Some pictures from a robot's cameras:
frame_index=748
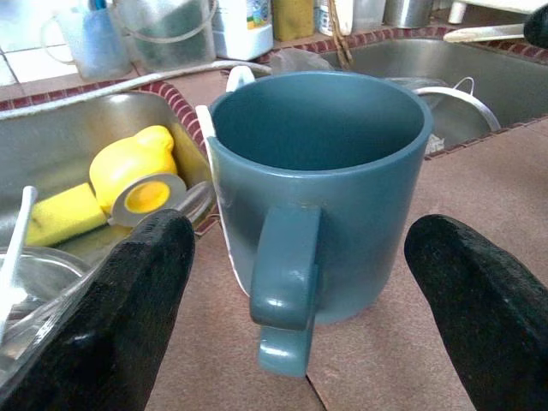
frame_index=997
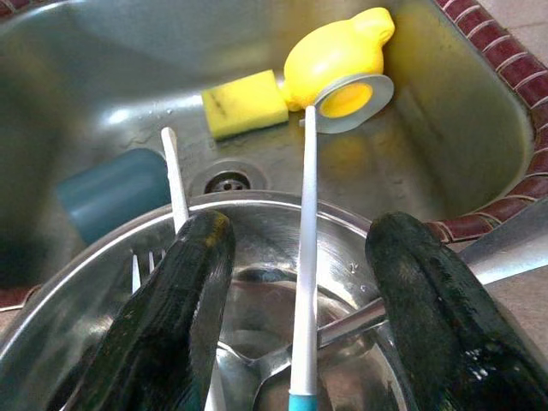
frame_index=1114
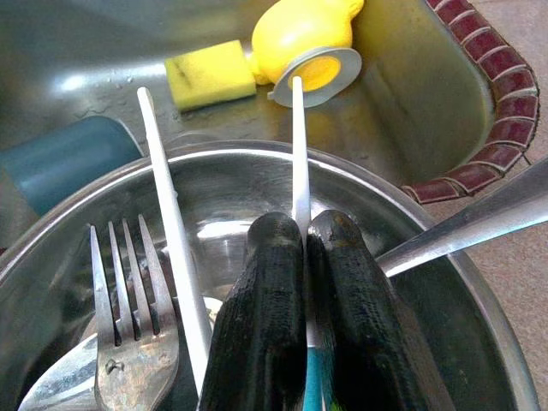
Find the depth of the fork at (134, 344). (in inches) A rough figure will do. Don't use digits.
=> five inches
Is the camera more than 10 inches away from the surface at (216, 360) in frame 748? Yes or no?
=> no
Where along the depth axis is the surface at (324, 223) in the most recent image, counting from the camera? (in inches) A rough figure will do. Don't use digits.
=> four inches
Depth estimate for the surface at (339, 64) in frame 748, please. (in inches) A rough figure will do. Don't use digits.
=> twenty-two inches
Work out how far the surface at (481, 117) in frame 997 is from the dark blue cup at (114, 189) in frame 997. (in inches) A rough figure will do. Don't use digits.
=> eleven inches
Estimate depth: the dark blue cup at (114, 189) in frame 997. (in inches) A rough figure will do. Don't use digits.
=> twelve inches
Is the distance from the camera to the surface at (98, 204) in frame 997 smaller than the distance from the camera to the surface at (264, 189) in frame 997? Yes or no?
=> yes
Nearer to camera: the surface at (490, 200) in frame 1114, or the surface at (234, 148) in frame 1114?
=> the surface at (490, 200) in frame 1114
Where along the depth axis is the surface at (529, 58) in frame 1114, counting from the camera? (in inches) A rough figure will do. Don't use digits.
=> eight inches
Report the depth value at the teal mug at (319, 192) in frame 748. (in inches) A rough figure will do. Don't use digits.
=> four inches
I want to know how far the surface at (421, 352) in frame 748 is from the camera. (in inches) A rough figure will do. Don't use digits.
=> six inches
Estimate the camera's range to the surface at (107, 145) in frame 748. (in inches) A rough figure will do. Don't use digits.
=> eighteen inches
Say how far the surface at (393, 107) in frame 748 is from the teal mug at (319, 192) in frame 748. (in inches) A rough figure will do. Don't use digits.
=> three inches
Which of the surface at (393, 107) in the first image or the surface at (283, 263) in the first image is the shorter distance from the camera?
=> the surface at (283, 263) in the first image
